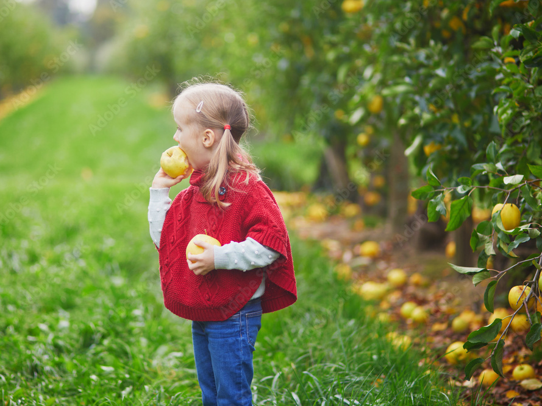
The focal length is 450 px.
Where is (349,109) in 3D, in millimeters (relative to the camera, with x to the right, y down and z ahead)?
(628, -755, 3601)

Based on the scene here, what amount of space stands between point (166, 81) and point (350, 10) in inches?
627

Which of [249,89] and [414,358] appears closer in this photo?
[414,358]

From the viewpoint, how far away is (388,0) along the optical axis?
2380 millimetres

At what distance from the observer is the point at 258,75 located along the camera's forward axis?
4.94 metres

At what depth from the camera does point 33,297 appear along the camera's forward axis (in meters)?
2.95

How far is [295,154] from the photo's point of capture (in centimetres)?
1005

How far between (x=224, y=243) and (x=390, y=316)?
1774 mm

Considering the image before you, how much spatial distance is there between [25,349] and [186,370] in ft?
2.84

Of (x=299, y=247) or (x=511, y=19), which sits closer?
(x=511, y=19)

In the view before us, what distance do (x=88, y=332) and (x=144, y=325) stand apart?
0.29 m

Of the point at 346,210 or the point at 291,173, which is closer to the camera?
the point at 346,210

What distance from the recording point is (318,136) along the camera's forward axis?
440cm

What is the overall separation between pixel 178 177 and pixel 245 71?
393 centimetres

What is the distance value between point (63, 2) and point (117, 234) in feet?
198

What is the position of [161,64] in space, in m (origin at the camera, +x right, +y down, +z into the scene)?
(-4.10, -5.20, 16.98)

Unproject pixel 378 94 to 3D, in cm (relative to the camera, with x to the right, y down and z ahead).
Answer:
(66, -67, 277)

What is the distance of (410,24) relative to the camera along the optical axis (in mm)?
2462

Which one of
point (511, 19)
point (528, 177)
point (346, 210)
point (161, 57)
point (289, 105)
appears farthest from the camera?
point (161, 57)

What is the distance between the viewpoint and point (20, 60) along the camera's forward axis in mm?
18810

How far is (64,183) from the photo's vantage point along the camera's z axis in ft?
21.8

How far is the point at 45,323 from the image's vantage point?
2671 mm

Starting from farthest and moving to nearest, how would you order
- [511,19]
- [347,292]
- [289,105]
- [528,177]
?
[289,105] → [347,292] → [511,19] → [528,177]
